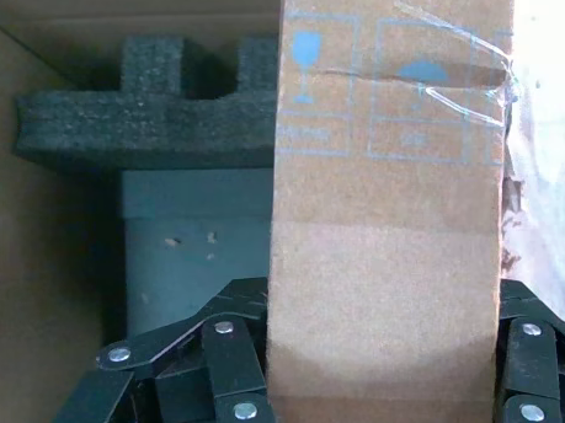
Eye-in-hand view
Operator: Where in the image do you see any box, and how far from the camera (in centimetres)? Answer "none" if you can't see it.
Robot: (387, 192), 11.2 centimetres
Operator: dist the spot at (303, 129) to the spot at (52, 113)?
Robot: It comes to 31.0 centimetres.
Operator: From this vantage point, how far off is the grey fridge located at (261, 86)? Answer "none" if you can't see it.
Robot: none
